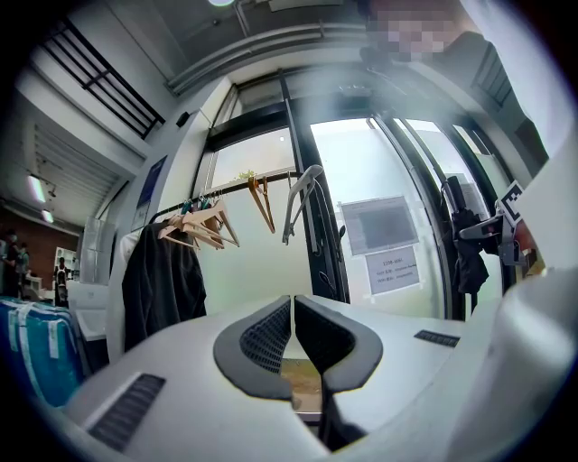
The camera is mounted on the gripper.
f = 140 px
The estimated distance from the coat stand at (240,186) to the point at (213,129) is 133.6 centimetres.
As the crow flies, the point at (345,152) to the point at (309,254) is 76.7 centimetres.
Seen from the camera, the point at (291,106) lies at a depth of 103.4 centimetres.
Going straight from the point at (291,106) to the point at (348,252) covers 136.9 centimetres.
Along the camera's viewing axis, the coat stand at (240,186) is 54.1 centimetres out.
The point at (348,252) appears at a camera distance of 68.2 centimetres.
The point at (213,129) lies at roughly 121.4 centimetres from the camera.
The distance separating the point at (374,199) and the point at (327,262) is roughly 47.6 centimetres.
